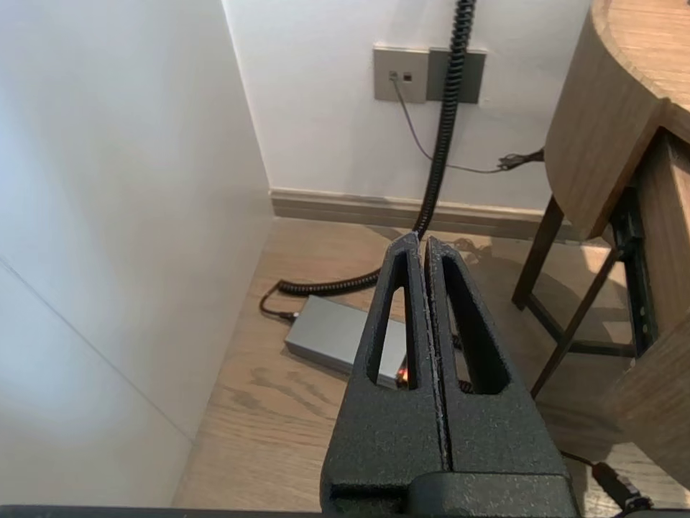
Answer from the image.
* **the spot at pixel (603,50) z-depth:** 35.7 centimeters
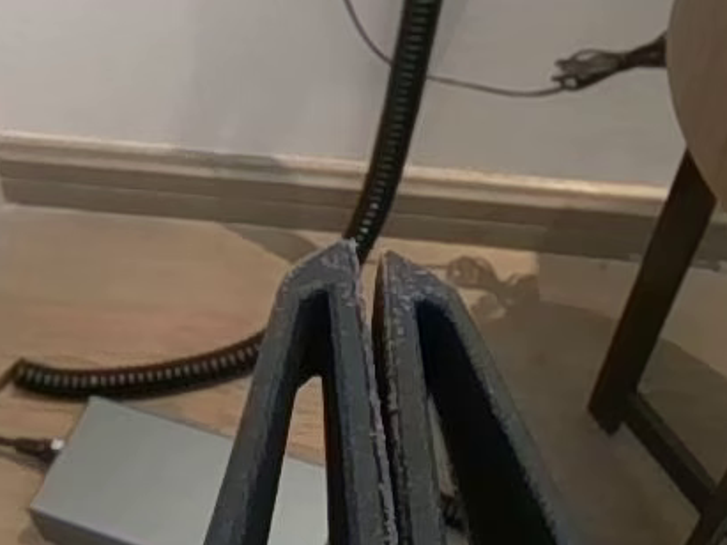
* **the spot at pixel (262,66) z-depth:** 91.5 centimeters
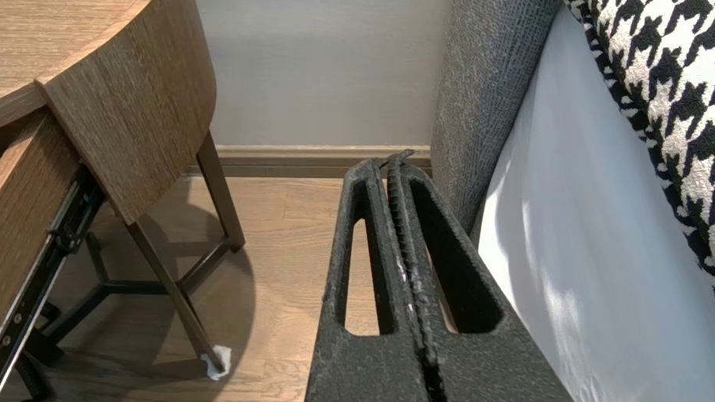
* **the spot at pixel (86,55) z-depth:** 29.7 centimeters
